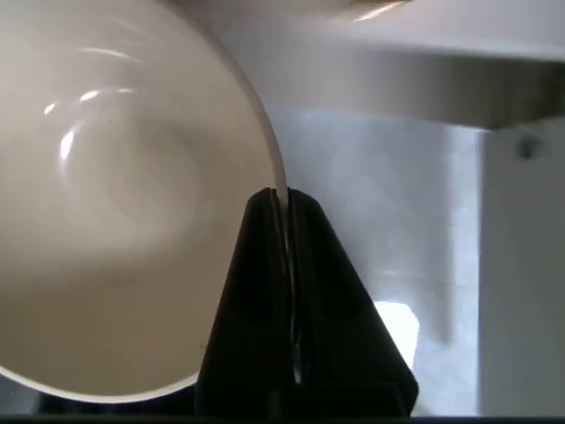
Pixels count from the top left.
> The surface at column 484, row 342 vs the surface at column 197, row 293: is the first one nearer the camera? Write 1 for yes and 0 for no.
0
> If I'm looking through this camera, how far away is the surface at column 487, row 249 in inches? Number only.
20
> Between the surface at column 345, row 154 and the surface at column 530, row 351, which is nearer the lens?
surface at column 530, row 351
